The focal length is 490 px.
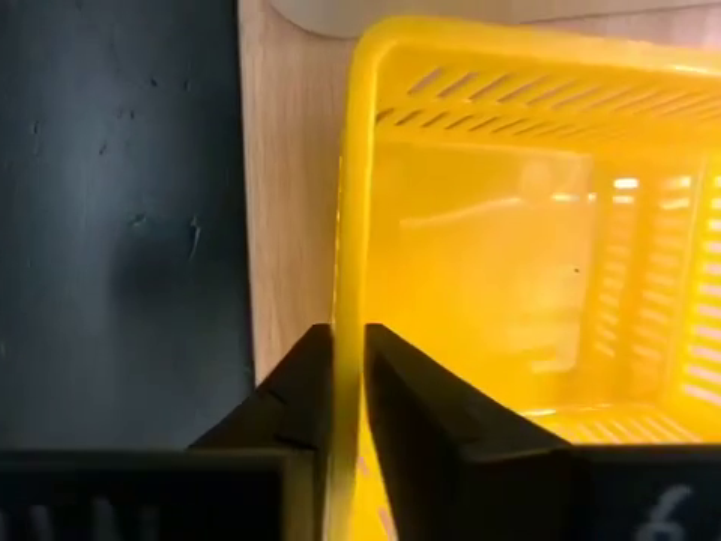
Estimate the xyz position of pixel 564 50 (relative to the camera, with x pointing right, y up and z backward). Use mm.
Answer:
(41, 45, -104)

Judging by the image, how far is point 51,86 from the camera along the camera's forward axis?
160mm

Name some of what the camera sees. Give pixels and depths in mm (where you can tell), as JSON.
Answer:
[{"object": "yellow basket", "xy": [541, 239], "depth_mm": 208}, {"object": "shelf board", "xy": [284, 226]}]

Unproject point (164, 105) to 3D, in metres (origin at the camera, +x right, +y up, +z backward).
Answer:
(-0.071, 0.059, -0.171)

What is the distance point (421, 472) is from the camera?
0.233ft

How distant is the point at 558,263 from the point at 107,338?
0.183m

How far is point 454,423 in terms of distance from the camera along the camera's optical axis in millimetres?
66

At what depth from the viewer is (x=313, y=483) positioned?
0.197 feet

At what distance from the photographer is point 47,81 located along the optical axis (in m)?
0.159

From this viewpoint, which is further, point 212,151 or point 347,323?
point 212,151

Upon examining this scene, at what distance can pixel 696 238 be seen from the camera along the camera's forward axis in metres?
0.219

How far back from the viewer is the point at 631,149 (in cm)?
20.8

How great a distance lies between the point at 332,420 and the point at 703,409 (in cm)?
19.8

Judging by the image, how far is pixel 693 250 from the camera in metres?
0.221

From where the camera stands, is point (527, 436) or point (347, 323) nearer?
point (527, 436)

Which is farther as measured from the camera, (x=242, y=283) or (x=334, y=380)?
(x=242, y=283)

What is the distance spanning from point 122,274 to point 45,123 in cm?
5.8

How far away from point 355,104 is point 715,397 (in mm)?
210
